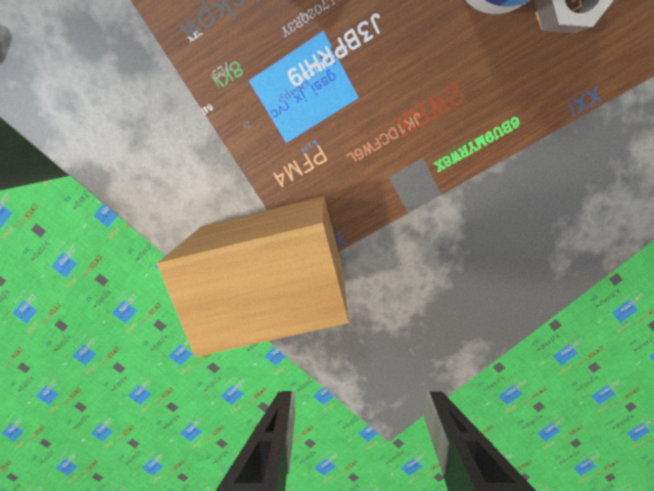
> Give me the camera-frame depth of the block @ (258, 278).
It's 19.8 centimetres away.
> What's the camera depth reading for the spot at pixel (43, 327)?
104.4 centimetres or so.
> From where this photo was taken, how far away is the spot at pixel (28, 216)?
The spot at pixel (28, 216) sits about 95.0 centimetres away.
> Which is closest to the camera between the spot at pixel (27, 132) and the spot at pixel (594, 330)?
The spot at pixel (27, 132) is nearer.
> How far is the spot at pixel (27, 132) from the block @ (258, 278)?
Roughly 18.5 centimetres.
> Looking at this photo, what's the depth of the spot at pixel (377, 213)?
Its depth is about 26.0 centimetres.
